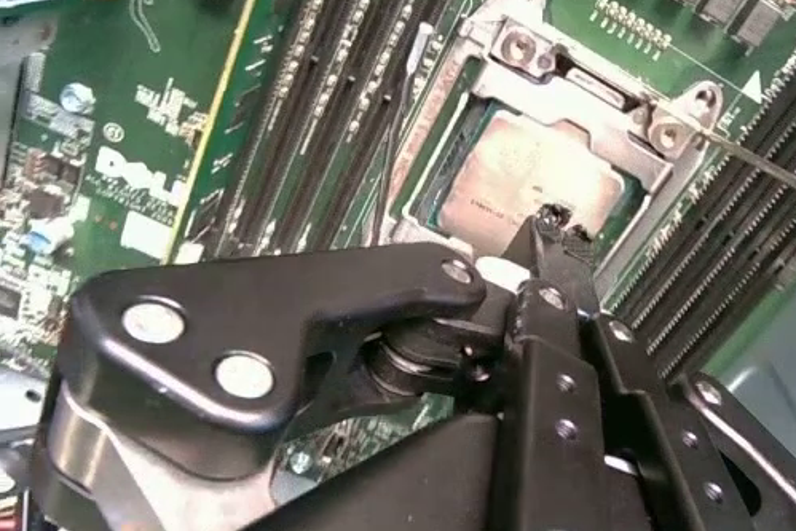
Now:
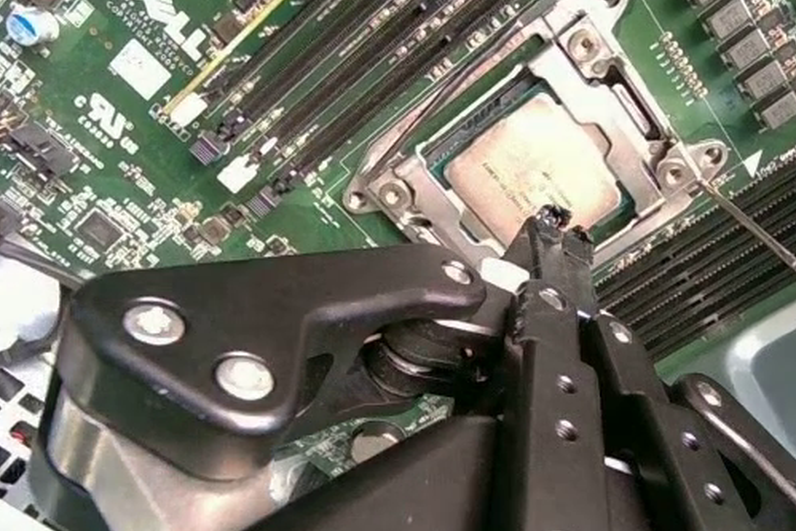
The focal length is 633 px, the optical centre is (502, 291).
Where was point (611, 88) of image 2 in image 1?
[565, 77]
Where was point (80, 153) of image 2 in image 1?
hidden
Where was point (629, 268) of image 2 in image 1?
[666, 246]
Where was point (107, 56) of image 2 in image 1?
[116, 235]
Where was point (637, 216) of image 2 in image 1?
[648, 192]
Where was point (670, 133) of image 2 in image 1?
[647, 96]
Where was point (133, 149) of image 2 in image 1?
hidden
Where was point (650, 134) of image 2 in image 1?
[626, 106]
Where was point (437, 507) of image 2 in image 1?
on the gripper
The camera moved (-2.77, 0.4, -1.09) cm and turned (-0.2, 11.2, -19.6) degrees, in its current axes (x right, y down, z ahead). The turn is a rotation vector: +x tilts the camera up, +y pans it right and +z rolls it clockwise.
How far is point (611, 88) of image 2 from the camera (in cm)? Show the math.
In image 1: (565, 77)
Lens distortion: small
Without the rotation = (565, 77) rotated by (0.2, -11.2, 19.6) degrees = (511, 89)
Disparity in x = 511 - 611 = -100 px
Pixels from centre = 511 - 502 = 9 px
Depth = (focal length * move right - pixels from centre * move ahead) / disparity = (633 * (-2.77) - 9 * (-1.09)) / (-100) = (-1753.41 - (-9.81)) / (-100) = -1743.6 / (-100) = 17.4 cm
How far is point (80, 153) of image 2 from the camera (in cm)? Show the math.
In image 1: hidden, so can't triangulate
Depth ≈ 19.0 cm
